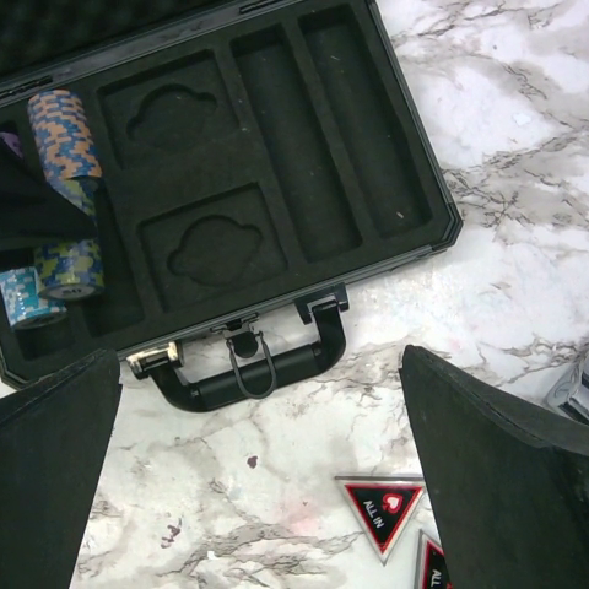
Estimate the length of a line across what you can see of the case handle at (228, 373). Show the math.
Real size ≈ 13.6 cm
Endpoints: (165, 398), (342, 331)
Apparent size = √((342 - 165)² + (398 - 331)²) = 189 px
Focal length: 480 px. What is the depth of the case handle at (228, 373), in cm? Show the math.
Depth = focal length · real size / apparent size = 480 · 13.6 / 189 = 34.5 cm
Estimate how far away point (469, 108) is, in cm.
38.5
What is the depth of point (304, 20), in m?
0.351
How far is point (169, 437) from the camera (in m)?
0.373
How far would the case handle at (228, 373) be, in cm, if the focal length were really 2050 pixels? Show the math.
Depth = focal length · real size / apparent size = 2050 · 13.6 / 189 = 147.5 cm
